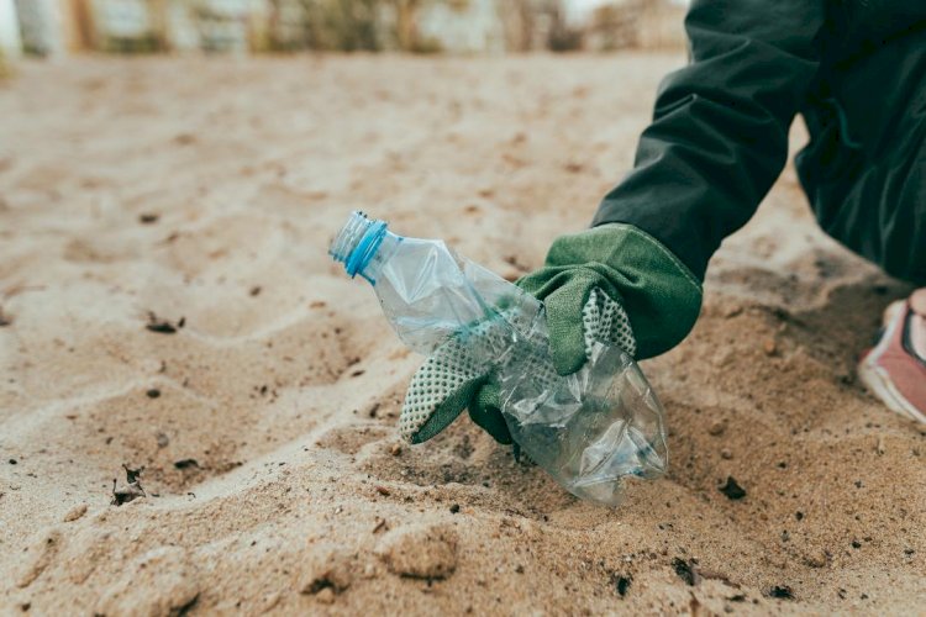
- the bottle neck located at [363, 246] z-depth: 499 mm
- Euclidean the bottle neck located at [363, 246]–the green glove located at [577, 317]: 105 mm
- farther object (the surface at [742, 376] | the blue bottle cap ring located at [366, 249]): the surface at [742, 376]
